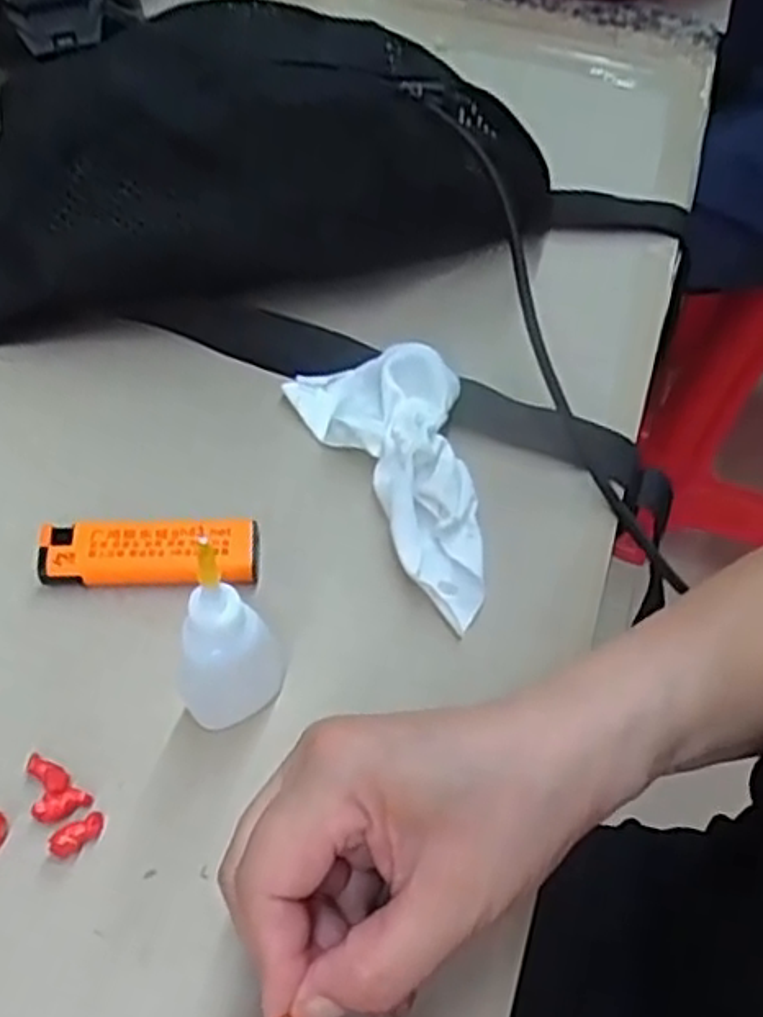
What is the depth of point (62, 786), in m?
0.309
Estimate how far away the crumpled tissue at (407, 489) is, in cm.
37.3
